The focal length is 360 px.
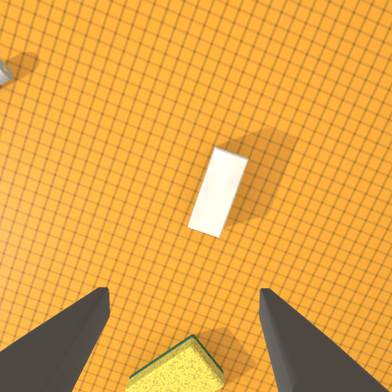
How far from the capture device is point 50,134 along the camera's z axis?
0.38 m

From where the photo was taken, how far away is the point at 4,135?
0.39 m

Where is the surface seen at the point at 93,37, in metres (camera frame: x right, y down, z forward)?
(-0.102, -0.158, 0.363)

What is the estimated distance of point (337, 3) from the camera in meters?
0.35

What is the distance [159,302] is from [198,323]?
2.08 inches

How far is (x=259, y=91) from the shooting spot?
365 millimetres

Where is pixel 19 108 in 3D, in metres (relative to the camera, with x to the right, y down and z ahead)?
(-0.181, -0.091, 0.379)

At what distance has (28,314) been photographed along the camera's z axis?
0.42 metres

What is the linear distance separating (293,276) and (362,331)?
0.11 metres

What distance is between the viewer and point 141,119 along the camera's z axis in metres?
0.38

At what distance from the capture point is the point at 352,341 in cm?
41.2

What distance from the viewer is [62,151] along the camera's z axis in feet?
1.26

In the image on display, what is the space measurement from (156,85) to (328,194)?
215 millimetres

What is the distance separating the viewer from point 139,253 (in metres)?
0.40

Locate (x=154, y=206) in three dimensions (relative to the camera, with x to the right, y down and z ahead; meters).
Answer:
(-0.045, 0.011, 0.392)

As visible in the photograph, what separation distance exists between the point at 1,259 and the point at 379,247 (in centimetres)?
42.2
